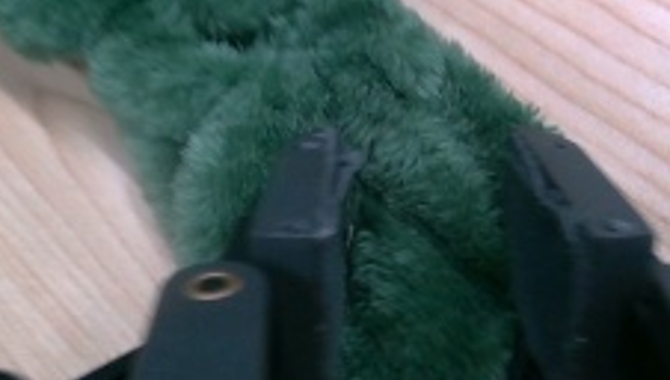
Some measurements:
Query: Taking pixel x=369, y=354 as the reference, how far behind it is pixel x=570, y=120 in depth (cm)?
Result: 3.7
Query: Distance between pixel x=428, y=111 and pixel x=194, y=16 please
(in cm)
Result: 4.9
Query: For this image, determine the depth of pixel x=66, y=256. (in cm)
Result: 12.2
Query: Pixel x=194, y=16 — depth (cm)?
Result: 12.0
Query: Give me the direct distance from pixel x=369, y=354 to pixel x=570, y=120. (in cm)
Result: 6.6
